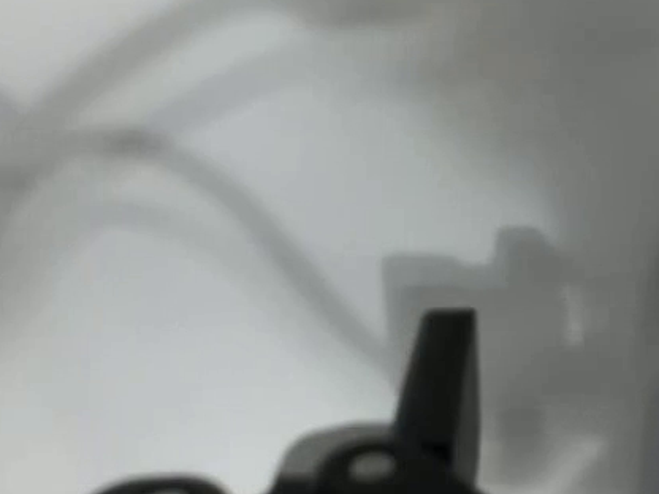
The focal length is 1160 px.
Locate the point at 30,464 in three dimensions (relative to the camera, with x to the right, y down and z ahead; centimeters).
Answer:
(-5.8, 4.3, 25.0)

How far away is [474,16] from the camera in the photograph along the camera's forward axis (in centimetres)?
19.4

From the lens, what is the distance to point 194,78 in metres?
0.209

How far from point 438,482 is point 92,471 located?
14.6cm

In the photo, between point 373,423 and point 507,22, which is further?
point 373,423

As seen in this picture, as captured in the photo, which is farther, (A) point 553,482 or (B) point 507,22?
(A) point 553,482

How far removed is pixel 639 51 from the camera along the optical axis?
0.625 feet

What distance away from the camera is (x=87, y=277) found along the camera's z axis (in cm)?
23.0

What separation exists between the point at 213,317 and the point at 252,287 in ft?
0.034

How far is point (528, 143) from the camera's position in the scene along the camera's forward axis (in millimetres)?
201

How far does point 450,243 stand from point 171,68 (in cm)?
5.7

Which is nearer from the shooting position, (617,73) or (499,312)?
(617,73)

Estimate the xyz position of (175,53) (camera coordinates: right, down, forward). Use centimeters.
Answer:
(-2.5, -3.3, 20.8)

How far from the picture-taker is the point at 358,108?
0.672ft

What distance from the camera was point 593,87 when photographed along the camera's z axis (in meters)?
0.195

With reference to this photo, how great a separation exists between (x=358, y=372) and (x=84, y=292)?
0.173 feet

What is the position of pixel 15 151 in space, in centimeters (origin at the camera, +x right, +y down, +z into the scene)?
(-5.4, -1.7, 22.1)

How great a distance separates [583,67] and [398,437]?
9.3 cm

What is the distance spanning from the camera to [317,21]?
0.656 ft

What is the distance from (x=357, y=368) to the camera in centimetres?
22.7

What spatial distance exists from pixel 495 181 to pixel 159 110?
0.060 m
